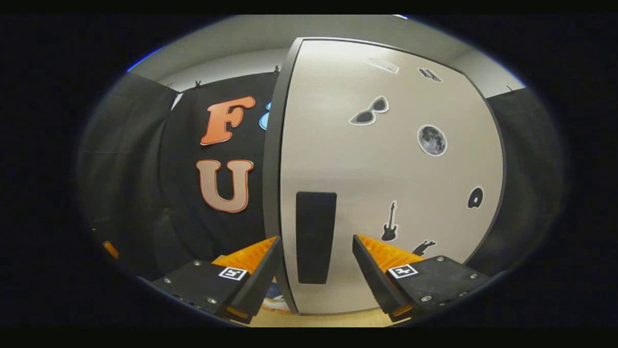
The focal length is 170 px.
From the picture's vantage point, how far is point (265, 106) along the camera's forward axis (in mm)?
746

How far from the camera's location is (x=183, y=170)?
0.69m

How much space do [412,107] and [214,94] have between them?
100.0cm

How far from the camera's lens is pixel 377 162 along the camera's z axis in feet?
0.50

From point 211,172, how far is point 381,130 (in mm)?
808

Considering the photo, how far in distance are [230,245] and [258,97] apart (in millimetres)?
925

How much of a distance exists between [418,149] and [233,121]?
0.81m

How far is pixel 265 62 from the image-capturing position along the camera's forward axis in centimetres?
84.4

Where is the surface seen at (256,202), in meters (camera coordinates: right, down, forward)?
(-0.242, 0.150, 0.718)

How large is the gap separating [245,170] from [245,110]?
356 millimetres

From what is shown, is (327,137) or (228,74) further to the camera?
(228,74)

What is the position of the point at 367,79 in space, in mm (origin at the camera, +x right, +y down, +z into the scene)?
(69, -129, 155)

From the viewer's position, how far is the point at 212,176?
722 mm

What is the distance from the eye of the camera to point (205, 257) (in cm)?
67.9

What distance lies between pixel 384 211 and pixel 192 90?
1133 millimetres

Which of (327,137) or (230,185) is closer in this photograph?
(327,137)

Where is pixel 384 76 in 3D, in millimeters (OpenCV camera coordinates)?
(92, -138, 153)

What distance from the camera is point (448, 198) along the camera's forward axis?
149 mm

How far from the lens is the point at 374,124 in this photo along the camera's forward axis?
0.15 metres

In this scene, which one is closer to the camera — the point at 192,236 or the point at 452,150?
the point at 452,150

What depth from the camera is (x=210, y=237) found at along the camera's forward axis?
723 mm
